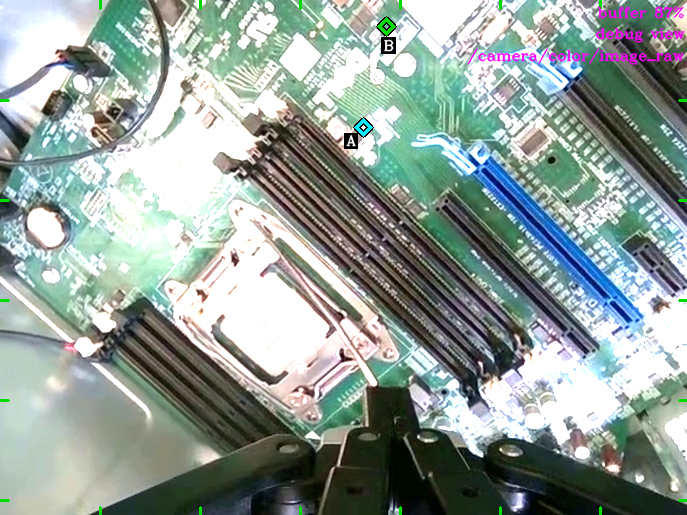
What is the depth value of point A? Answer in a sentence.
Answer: The camera is 19.4 centimeters from point A.
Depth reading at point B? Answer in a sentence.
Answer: Its depth is about 18.1 centimeters.
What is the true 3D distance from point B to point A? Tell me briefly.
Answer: ~3.8 centimeters
